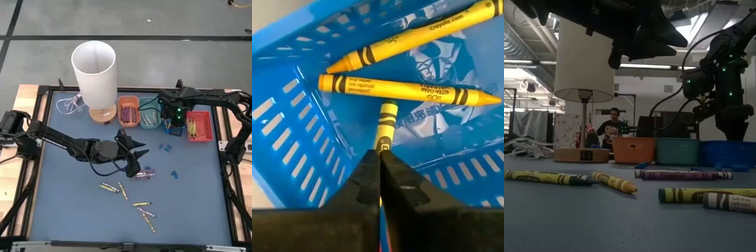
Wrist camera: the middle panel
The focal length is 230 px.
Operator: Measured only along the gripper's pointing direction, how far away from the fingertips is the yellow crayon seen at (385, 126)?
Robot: about 1.0 cm
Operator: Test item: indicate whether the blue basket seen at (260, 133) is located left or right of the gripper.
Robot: left
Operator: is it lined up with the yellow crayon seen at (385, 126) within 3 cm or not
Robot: yep
